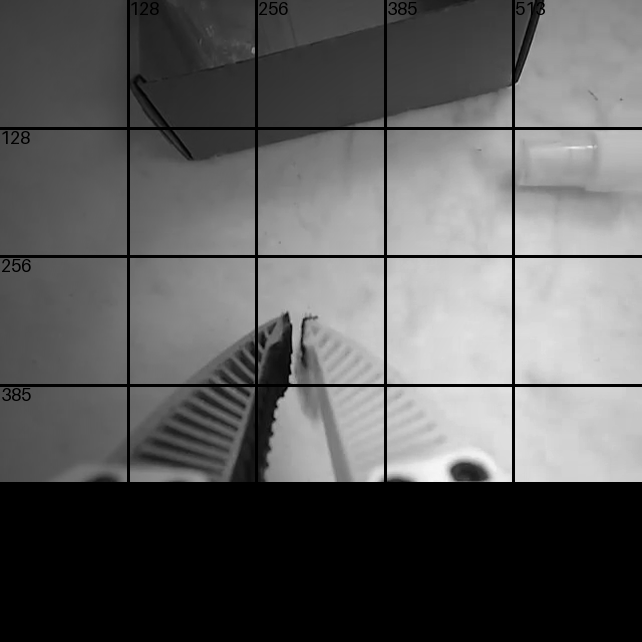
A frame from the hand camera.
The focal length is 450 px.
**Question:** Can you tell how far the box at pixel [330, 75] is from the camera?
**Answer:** 18.2 cm

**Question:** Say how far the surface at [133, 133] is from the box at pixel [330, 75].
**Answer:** 11.3 cm

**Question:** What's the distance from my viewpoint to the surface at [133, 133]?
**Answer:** 23.3 cm

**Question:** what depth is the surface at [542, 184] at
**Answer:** 18.2 cm

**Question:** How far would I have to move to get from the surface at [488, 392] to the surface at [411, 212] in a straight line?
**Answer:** 7.5 cm

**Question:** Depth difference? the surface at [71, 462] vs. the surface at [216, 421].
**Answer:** 7.8 cm

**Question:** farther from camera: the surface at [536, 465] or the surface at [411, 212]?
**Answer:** the surface at [411, 212]

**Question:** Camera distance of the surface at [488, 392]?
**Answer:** 15.8 cm

